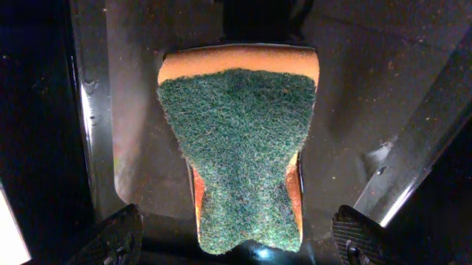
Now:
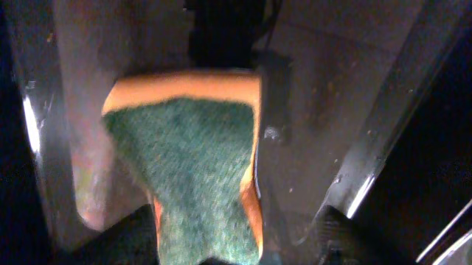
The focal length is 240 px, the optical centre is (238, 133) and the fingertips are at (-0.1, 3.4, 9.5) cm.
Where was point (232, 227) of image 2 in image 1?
[276, 209]
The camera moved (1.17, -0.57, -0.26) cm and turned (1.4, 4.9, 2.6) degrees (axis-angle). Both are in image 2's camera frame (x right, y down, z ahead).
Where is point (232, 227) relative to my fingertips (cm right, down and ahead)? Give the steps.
Same point in image 1: (276, 209)
Lens distortion: small
Without the rotation = (276, 209) rotated by (-1.4, -4.9, -2.6) degrees = (259, 213)
Shift in x = 259 - 232 = 27 px
Pixels from centre = 259 - 238 = 21 px
Depth = (focal length × move right - pixels from centre × move ahead) / shift = (240 × 1.17 - 21 × (-0.26)) / 27 = (280.8 - (-5.46)) / 27 = 286.26 / 27 = 10.6 cm
Right of the camera = (x - centre x) × depth / focal length = (232 - 238) × 10.6 / 240 = -0.3 cm
Down from the camera = (y - centre y) × depth / focal length = (227 - 133) × 10.6 / 240 = 4.2 cm
From the fingertips = (right, down, depth) - fingertips = (-0.3, 4.2, 10.6) - (-0.1, 3.4, 9.5) = (-0.2, 0.8, 1.1) cm
Between the fingers? maybe
